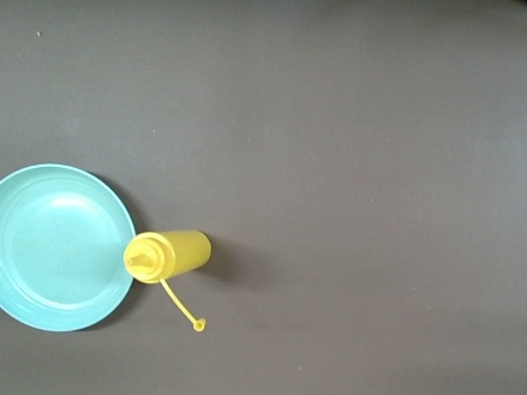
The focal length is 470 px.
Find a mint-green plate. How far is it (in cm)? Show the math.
Pixel: (54, 232)
Opposite edges: (48, 329), (56, 165)
Size in the image = √((56 − 48)² + (329 − 165)²) = 164 px
Real size ≈ 19.7 cm
Depth = focal length × real size ÷ size in the image = 470 × 19.7 ÷ 164 = 56.5 cm
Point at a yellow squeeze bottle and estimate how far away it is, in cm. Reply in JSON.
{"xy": [163, 256], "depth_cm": 42.0}
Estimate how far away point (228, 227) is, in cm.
56.2
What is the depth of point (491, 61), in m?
0.537
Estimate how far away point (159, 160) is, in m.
0.556
